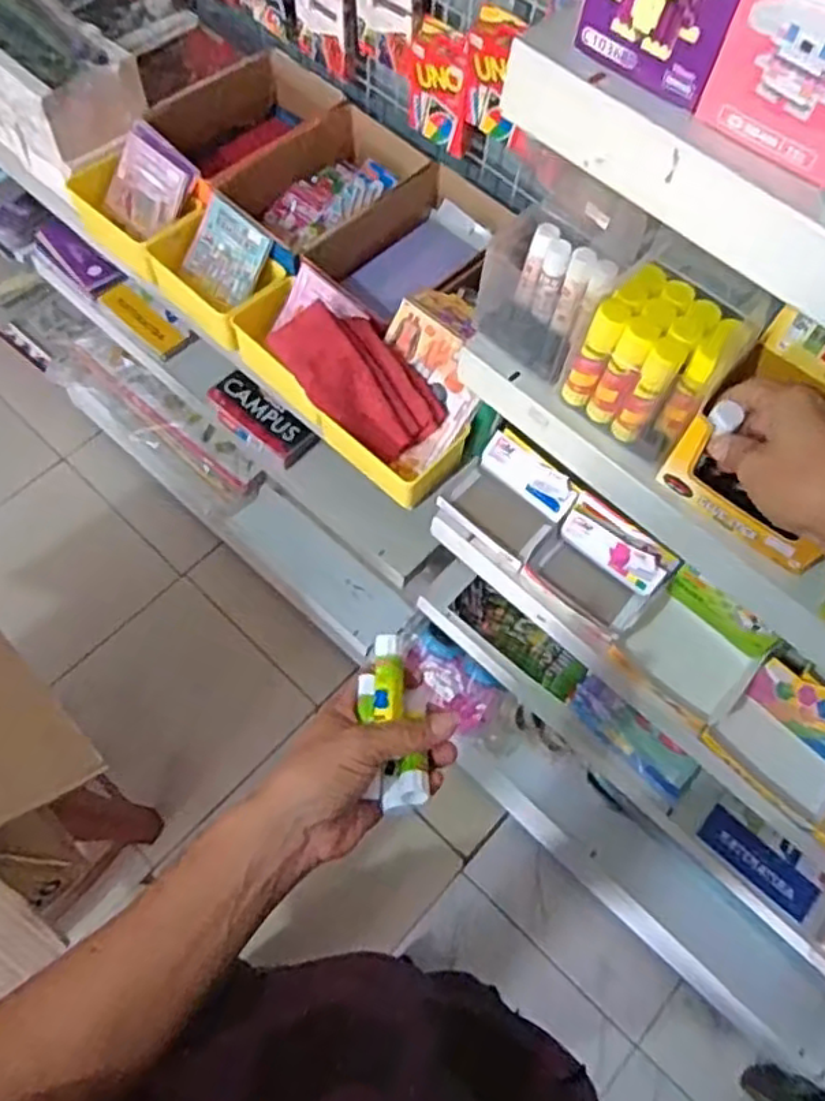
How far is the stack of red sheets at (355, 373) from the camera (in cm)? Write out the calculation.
Edge pixels: (294, 315), (419, 443)
Physical size: about 20.4 cm
Apparent size = sqrt((419 - 294)^2 + (443 - 315)^2) = 179 px
Focal length: about 770 px
Depth = focal length * physical size / apparent size = 770 * 20.4 / 179 = 87.8 cm
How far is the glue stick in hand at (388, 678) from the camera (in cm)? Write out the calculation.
Edge pixels: (387, 634), (389, 722)
Physical size: about 6.0 cm
Apparent size = sqrt((389 - 387)^2 + (722 - 634)^2) = 88 px
Depth = focal length * physical size / apparent size = 770 * 6.0 / 88 = 52.5 cm
